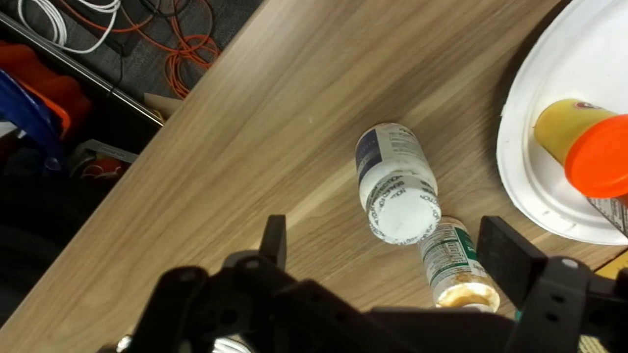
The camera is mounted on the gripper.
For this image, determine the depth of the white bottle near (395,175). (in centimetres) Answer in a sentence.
The range from the camera to the white bottle near (395,175) is 19.8 cm.

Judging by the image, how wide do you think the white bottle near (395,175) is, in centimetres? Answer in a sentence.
The breadth of the white bottle near (395,175) is about 4.3 cm.

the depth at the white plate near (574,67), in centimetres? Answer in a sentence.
The camera sees the white plate near (574,67) at a depth of 22.8 cm.

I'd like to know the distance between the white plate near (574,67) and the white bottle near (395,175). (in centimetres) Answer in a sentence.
The straight-line distance between the white plate near (574,67) and the white bottle near (395,175) is 14.2 cm.

